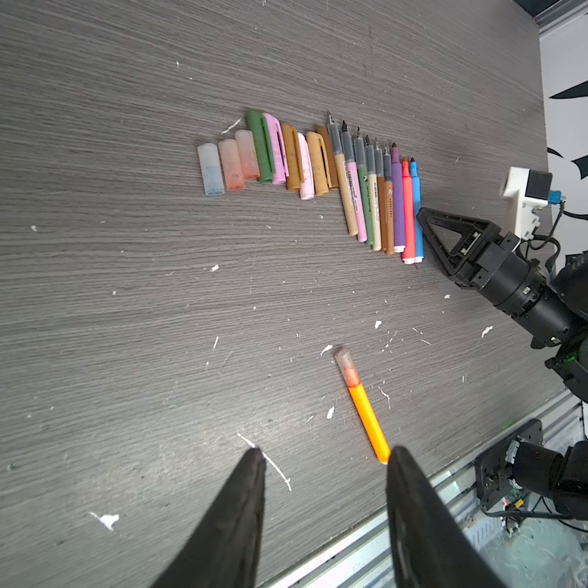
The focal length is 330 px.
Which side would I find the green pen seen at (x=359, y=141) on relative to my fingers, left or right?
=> right
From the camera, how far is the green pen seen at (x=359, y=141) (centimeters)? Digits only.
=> 36.3
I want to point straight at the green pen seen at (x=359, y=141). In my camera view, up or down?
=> up
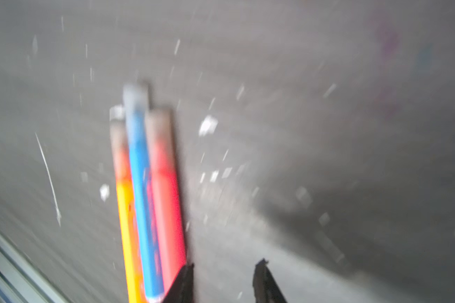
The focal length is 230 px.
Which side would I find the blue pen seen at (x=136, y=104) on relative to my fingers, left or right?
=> left
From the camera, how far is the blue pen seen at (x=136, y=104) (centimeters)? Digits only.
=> 14.8
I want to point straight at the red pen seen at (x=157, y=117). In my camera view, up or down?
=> up
